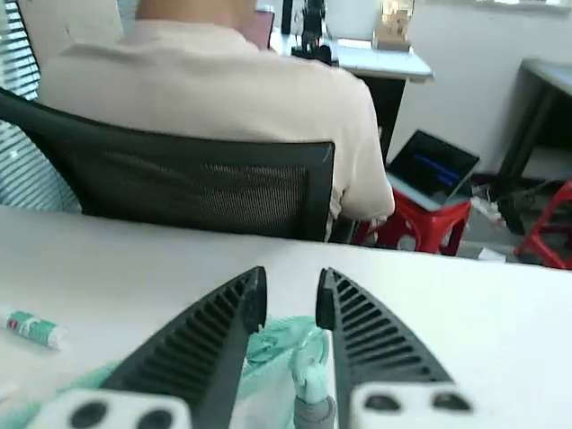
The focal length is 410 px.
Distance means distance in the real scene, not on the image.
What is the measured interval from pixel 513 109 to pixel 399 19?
836 millimetres

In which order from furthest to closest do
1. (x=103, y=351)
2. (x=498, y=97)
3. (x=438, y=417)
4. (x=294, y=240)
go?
(x=498, y=97) → (x=294, y=240) → (x=103, y=351) → (x=438, y=417)

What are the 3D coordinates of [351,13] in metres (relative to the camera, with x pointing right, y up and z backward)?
(0.303, 0.937, -1.899)

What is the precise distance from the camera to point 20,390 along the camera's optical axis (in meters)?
0.34

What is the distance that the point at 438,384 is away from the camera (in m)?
0.09

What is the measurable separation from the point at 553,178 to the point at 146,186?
2.40 meters

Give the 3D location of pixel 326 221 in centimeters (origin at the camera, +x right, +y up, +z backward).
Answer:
(5.5, -1.0, -55.2)

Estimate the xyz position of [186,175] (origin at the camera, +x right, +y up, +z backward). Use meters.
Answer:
(-0.114, 0.044, -0.467)

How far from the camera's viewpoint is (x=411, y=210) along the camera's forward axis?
3.947 feet

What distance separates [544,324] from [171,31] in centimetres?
53.6

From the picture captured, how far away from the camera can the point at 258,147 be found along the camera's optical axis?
413mm

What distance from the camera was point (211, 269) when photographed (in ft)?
1.59

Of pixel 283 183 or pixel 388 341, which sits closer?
pixel 388 341

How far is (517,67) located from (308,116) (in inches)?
79.71

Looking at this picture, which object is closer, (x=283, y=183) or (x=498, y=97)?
(x=283, y=183)

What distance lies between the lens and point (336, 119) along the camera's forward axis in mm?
481

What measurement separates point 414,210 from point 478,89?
4.135ft

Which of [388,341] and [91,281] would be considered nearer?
[388,341]

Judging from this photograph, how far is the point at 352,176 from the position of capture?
20.97 inches

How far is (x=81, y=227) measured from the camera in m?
0.53

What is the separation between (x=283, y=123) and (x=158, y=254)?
0.22 m

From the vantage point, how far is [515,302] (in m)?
0.49

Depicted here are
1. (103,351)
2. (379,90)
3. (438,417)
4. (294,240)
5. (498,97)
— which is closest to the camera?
(438,417)
